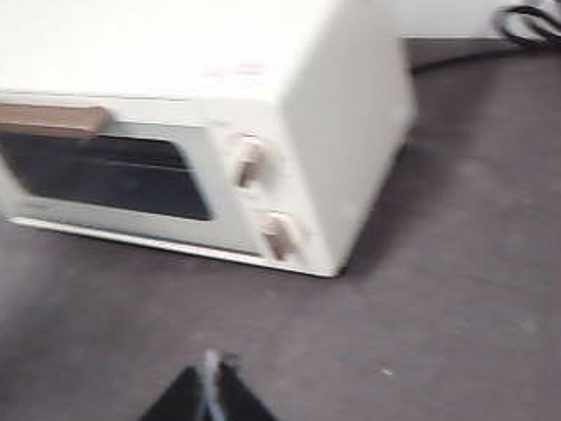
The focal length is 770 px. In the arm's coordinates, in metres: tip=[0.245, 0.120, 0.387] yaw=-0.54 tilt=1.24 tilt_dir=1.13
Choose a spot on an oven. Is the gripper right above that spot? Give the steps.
Oven: at (182, 112)
Going straight down, the gripper lands: below the image
Gap right in the image ≈ -0.064 m
Gap up in the image ≈ 0.375 m
Image right, in the arm's axes = (cos(yaw), sin(yaw)) = (cos(-0.54), sin(-0.54)) = (0.858, -0.514)
Image up, in the arm's axes = (-sin(yaw), cos(yaw)) = (0.514, 0.858)
Move = gap right × image right + gap up × image up = -0.064 × (0.858, -0.514) + 0.375 × (0.514, 0.858) = (0.138, 0.355) m
Target = tip + move = (0.245, 0.120) + (0.138, 0.355) = (0.383, 0.475) m
Distance to move = √(0.138² + 0.355²) = 0.381 m
Lined up (within 0.02 m)? 0.381 ≥ 0.02, so no
